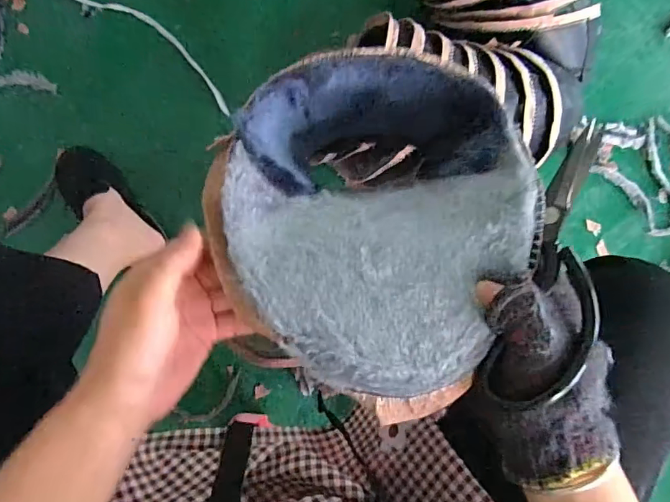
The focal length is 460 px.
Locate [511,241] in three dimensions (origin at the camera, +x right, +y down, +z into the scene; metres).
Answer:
(0.104, -0.005, 0.271)

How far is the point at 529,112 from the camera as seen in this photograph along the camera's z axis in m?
0.645

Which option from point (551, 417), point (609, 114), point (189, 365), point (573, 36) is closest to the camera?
point (551, 417)

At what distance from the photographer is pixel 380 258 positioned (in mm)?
264

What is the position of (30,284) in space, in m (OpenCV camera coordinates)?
(-0.327, 0.037, 0.509)

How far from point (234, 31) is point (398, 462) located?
27.08 inches

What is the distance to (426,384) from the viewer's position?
240 mm

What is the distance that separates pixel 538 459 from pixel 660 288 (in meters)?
0.181

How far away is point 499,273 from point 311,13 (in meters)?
0.655

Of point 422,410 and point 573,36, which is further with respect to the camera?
point 573,36

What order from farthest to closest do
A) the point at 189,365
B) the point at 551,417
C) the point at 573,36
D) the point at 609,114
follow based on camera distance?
1. the point at 609,114
2. the point at 573,36
3. the point at 189,365
4. the point at 551,417

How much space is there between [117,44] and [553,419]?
2.587 ft

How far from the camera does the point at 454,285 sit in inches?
10.27

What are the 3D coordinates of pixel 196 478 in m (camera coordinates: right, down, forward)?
(-0.110, 0.182, 0.366)

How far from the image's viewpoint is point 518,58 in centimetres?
65.6

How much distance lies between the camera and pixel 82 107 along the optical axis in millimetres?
733

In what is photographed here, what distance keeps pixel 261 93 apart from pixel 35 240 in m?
0.575

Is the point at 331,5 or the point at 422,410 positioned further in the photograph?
the point at 331,5

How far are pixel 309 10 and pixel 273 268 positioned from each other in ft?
2.132

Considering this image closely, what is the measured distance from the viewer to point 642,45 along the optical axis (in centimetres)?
81.9

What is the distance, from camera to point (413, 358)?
24.2 centimetres

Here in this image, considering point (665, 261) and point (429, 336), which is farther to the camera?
point (665, 261)

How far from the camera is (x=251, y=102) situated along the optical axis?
30.7 centimetres
